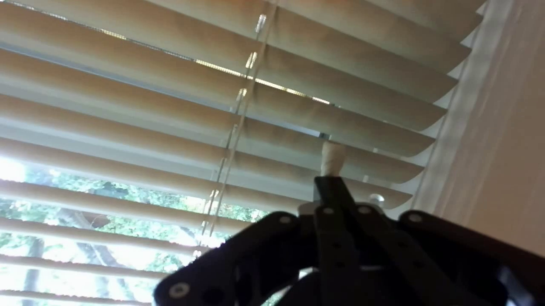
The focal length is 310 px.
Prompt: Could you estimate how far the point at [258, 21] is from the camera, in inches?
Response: 6.4 in

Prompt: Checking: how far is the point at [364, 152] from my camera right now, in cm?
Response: 20.0 cm

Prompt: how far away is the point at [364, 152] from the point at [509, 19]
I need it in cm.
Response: 11.6 cm

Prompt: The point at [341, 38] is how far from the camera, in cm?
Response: 17.4 cm

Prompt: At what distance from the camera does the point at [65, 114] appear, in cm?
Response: 16.0 cm

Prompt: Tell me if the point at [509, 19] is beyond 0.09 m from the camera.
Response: yes

